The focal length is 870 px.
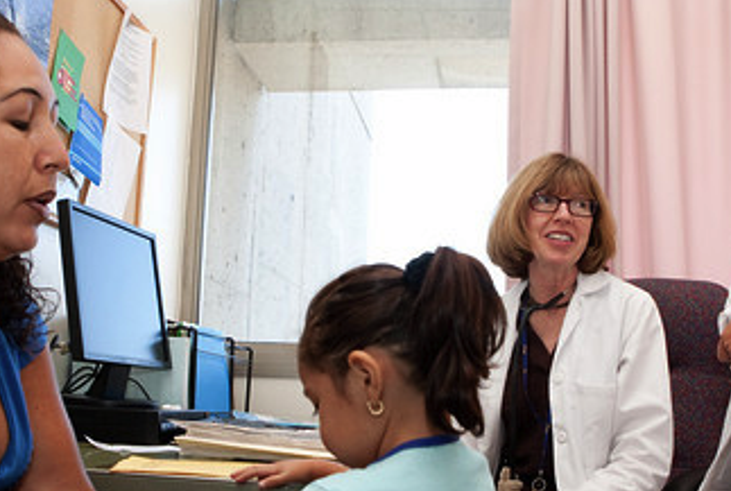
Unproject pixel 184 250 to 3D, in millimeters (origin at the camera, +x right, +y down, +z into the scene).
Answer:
(-609, 17, 2969)

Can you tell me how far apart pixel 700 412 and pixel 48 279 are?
1.49 m

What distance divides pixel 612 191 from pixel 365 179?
910 mm

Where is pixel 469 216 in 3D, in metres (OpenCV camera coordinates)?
(0.36, -0.10, 3.03)

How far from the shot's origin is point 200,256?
2984 millimetres

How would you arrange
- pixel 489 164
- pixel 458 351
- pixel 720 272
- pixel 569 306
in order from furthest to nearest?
pixel 489 164 → pixel 720 272 → pixel 569 306 → pixel 458 351

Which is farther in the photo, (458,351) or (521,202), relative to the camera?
(521,202)

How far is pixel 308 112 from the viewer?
3100 mm

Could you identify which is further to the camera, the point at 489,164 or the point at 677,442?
the point at 489,164

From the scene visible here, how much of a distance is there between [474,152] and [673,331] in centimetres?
131

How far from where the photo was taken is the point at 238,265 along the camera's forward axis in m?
3.02

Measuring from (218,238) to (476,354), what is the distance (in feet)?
7.28

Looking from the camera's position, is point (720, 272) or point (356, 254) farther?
point (356, 254)

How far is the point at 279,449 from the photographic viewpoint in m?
1.30

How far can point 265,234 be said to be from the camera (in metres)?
3.06

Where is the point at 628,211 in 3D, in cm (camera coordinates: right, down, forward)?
(80, -10, 263)

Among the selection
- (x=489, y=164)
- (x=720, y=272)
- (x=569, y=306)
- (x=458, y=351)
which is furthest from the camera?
(x=489, y=164)

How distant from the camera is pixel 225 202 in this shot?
3056 millimetres

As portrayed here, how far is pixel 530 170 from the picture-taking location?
1.85m

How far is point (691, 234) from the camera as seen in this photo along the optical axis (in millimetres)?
2571

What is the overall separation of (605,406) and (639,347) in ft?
0.46

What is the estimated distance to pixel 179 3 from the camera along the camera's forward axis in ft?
9.51

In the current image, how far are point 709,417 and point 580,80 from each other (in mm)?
1235
